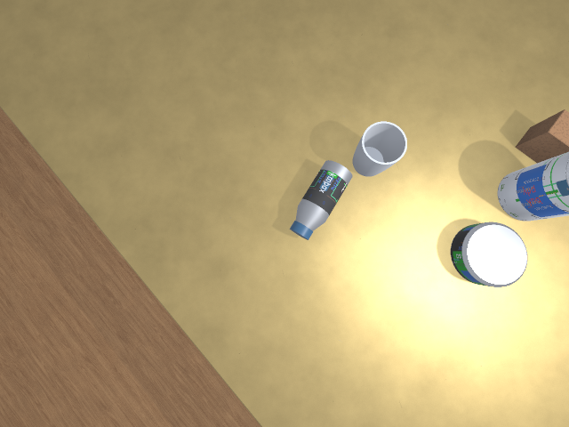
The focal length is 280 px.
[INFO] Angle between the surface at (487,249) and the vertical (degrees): 90
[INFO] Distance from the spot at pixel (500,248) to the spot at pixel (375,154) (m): 0.205
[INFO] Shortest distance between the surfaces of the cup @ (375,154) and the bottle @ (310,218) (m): 0.017
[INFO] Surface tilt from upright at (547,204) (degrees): 0
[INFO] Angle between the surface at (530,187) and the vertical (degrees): 0
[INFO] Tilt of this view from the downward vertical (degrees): 8
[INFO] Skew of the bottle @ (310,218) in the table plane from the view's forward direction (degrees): 36
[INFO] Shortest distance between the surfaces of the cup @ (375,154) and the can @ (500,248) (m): 0.135
